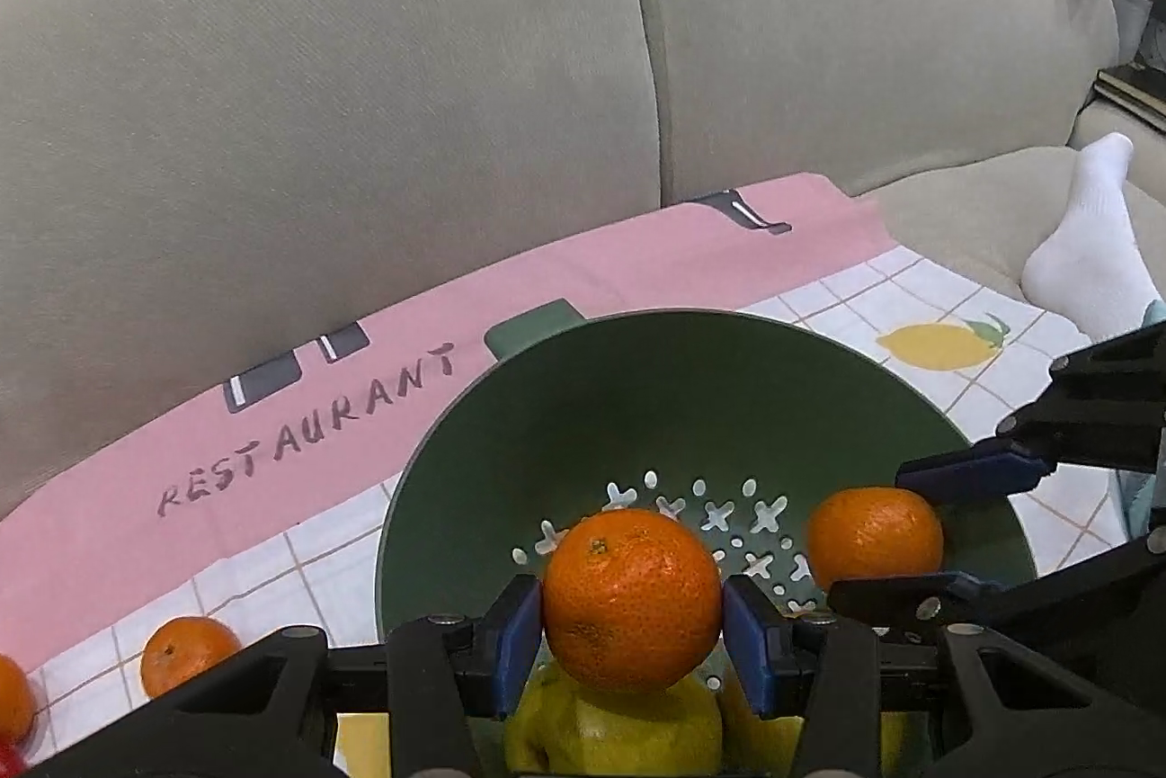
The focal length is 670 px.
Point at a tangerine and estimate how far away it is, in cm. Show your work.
Position in the image: (633, 584)
Opposite edges: (632, 508), (632, 692)
Span in the image = 692 - 508 = 184 px
Actual span ≈ 4.1 cm
Depth = focal length * actual span / span in the image = 670 * 4.1 / 184 = 14.9 cm
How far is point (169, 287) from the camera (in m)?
0.279
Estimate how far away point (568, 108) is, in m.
0.371
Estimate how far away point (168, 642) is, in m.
0.180
